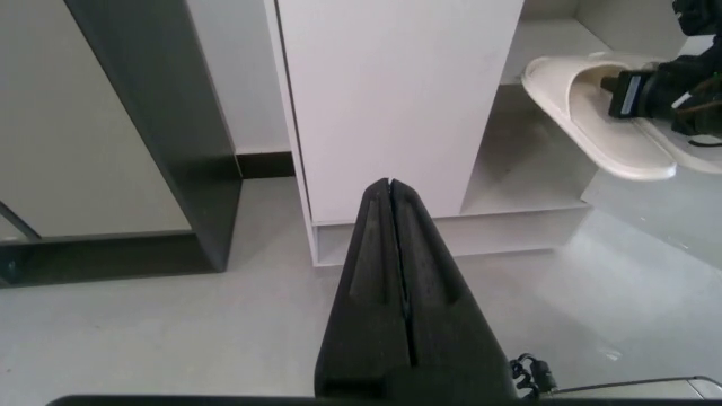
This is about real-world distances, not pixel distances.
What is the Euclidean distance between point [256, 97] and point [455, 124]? 43.2 cm
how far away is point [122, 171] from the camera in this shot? 49.4 cm
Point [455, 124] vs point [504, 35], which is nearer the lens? Point [504, 35]
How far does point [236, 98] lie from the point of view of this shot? 72.5 cm
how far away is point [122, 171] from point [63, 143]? 7.0 cm
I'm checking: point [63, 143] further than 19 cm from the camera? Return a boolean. True
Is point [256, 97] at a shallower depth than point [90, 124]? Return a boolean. False
